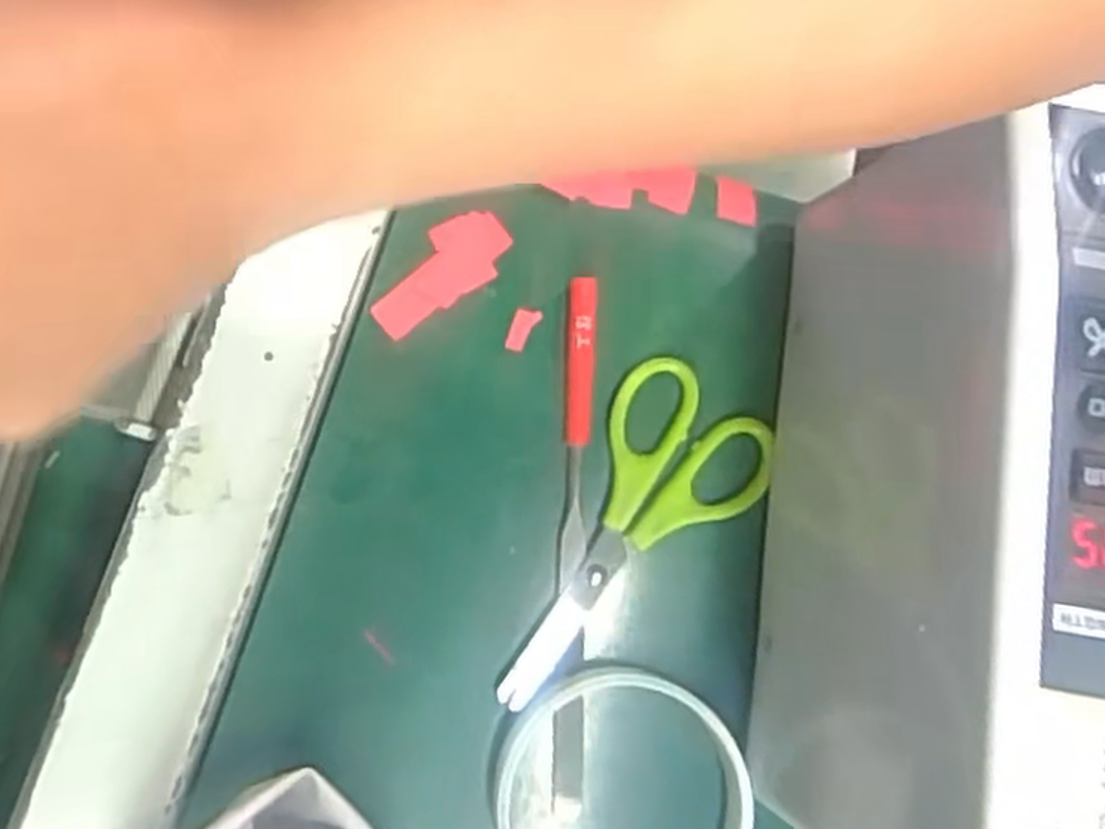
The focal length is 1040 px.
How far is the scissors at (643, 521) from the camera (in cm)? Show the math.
Edges: (661, 356), (519, 712)
Actual span across the line of sight ≈ 13.4 cm
Span in the image = √((661 - 519)² + (712 - 356)²) = 383 px
Depth = focal length × actual span / span in the image = 1040 × 13.4 / 383 = 36.4 cm
